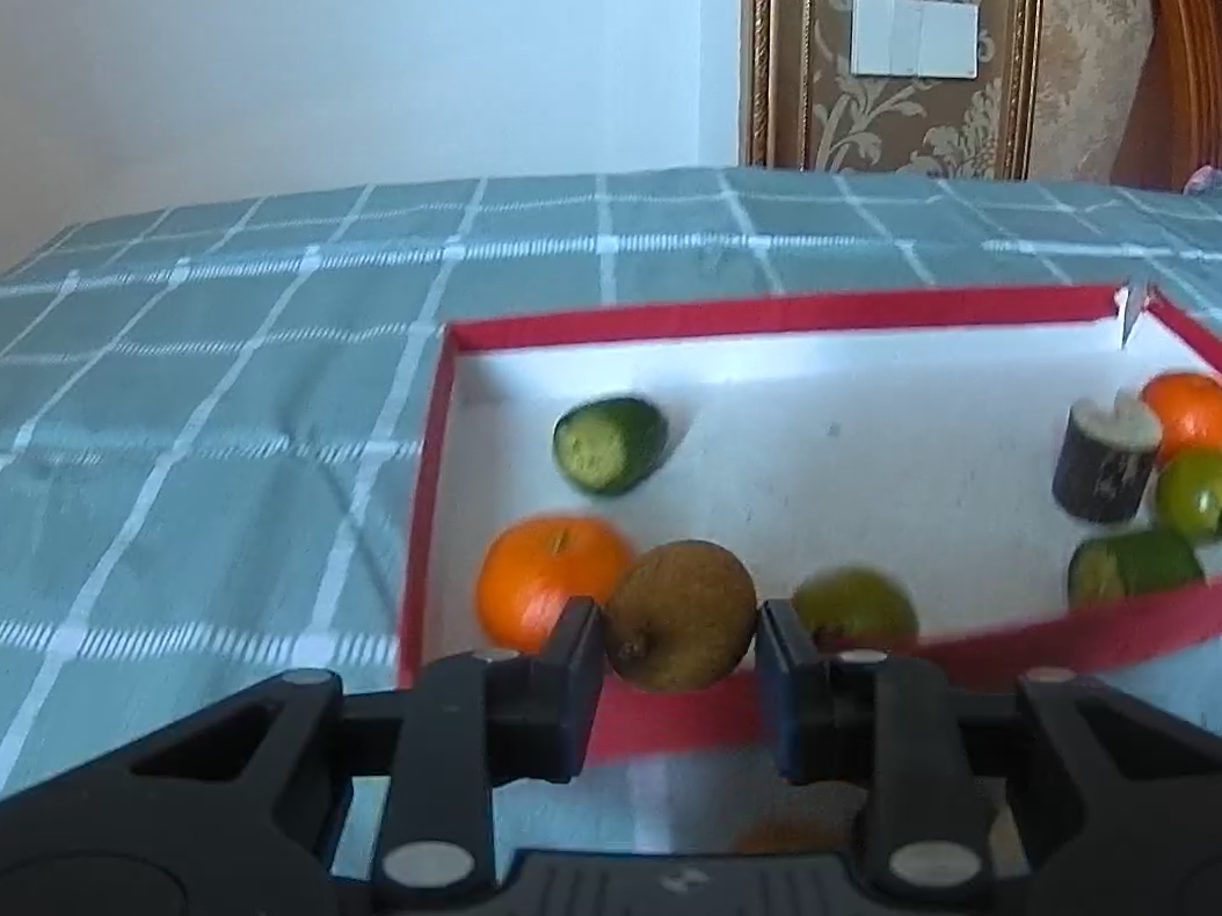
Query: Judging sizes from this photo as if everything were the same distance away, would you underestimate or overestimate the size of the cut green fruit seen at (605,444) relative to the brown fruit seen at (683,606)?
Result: underestimate
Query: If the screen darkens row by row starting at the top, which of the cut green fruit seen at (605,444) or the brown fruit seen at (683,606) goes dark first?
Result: the cut green fruit
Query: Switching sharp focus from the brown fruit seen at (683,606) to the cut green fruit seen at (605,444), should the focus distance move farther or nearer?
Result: farther
